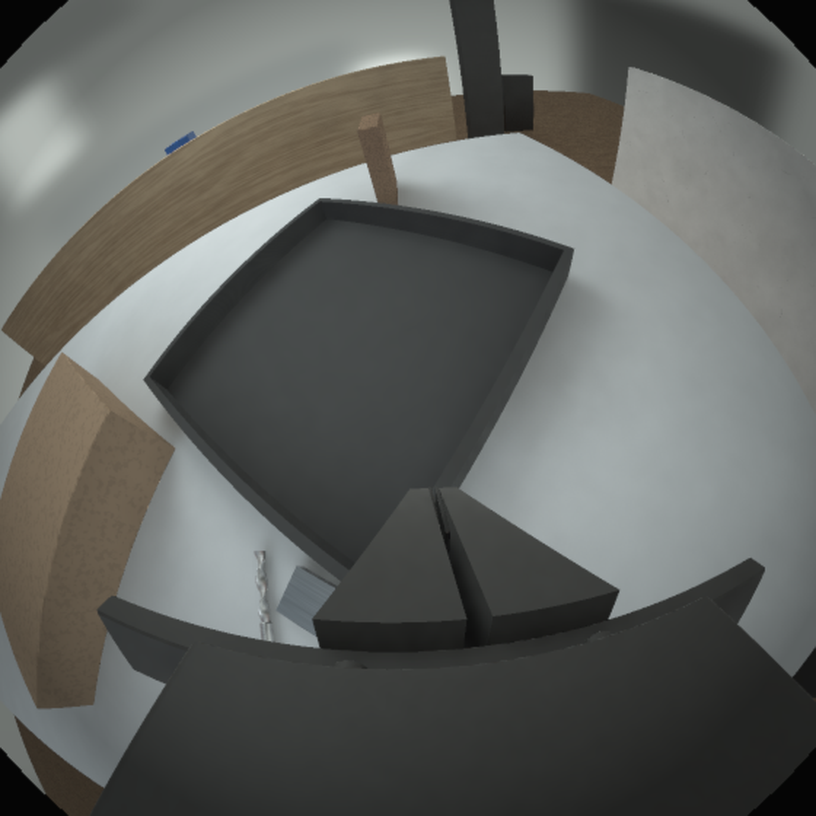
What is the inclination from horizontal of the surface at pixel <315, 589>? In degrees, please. Approx. 1 degree
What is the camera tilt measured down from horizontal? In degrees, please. Approx. 62 degrees
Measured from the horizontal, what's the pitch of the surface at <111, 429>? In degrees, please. Approx. 89 degrees
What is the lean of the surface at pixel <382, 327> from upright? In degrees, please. Approx. 90 degrees
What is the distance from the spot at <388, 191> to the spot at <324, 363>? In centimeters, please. Approx. 17 centimeters
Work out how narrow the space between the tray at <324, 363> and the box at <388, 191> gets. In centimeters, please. Approx. 2 centimeters
